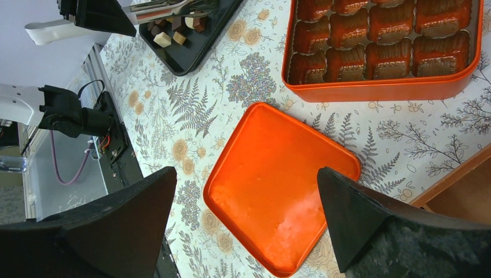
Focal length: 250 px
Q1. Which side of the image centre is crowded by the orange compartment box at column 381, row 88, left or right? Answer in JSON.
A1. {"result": "right"}

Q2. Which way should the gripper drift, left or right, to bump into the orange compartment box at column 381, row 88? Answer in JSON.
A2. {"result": "right"}

